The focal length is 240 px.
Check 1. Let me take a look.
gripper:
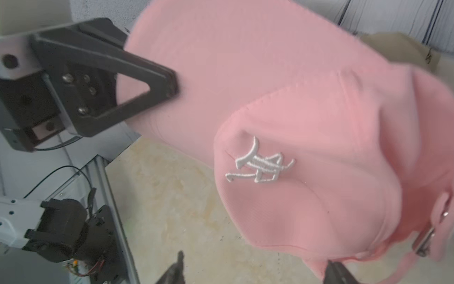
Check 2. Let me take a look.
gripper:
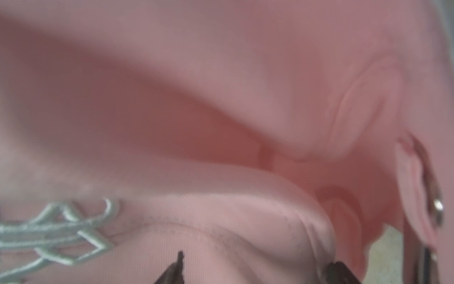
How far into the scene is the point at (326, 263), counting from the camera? 3.8 in.
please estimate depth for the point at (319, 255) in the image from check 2 3.8 in.
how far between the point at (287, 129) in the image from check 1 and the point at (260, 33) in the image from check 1 Roughly 2.1 in in a straight line.
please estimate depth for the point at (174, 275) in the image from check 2 Around 3.3 in.
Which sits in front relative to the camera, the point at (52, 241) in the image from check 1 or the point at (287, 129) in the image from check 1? It looks like the point at (287, 129) in the image from check 1 is nearer.
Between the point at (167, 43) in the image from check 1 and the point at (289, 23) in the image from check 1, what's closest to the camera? The point at (289, 23) in the image from check 1, it seems.
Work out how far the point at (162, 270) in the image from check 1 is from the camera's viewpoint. Depth: 18.2 in.
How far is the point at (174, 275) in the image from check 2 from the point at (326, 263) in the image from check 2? 2.4 in
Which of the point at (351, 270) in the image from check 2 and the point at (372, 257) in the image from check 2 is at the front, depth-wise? The closer one is the point at (351, 270) in the image from check 2.
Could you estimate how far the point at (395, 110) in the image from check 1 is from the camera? It's 4.1 in away.
